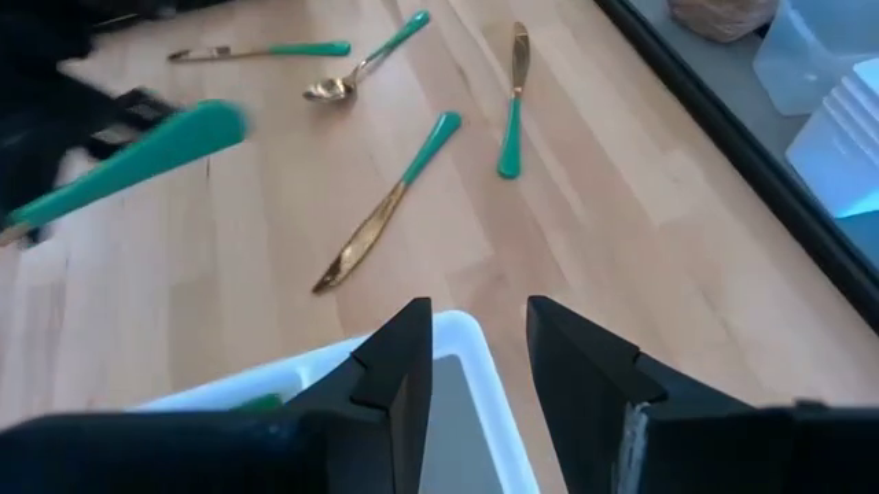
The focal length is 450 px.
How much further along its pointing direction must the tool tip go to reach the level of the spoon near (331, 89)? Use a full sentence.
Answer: Along the tool axis, the spoon near (331, 89) sits beyond the tool tip by 41.4 cm.
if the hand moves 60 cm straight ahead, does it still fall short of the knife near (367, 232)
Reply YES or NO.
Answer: NO
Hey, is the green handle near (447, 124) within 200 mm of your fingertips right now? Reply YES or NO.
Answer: NO
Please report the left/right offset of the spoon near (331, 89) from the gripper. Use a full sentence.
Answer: The TCP must translate sideways to align with the spoon near (331, 89), by 12.5 cm left.
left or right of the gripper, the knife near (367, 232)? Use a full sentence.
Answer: To bring the tool in line with the knife near (367, 232), nudge it left.
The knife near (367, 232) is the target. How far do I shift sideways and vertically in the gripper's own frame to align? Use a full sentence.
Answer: In gripper coordinates, pointing the fingers straight at the knife near (367, 232) calls for a shift of 7.4 cm left and 7.5 cm down.
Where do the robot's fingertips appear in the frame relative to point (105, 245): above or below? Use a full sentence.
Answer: The robot's fingertips appear below point (105, 245) in the frame.
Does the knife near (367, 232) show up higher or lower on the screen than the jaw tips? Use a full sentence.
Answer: In the 2D image, the knife near (367, 232) appears higher than the jaw tips.
